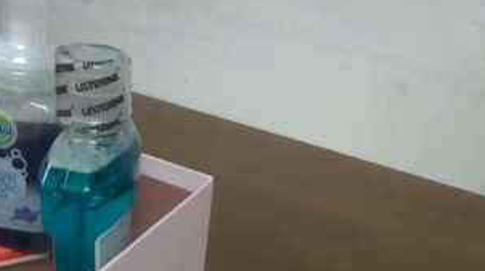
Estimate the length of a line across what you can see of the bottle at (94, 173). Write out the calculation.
Actual size ≈ 4.1 cm
Edges: (42, 169), (136, 177)
Size in the image = √((136 − 42)² + (177 − 169)²) = 94 px
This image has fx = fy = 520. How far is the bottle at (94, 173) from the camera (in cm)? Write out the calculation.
Distance = focal length × actual size / size in the image = 520 × 4.1 / 94 = 22.7 cm
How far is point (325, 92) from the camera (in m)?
0.618
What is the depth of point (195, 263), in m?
0.343
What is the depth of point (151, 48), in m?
0.655
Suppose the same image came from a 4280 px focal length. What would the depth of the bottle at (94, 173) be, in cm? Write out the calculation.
Distance = focal length × actual size / size in the image = 4280 × 4.1 / 94 = 186.7 cm
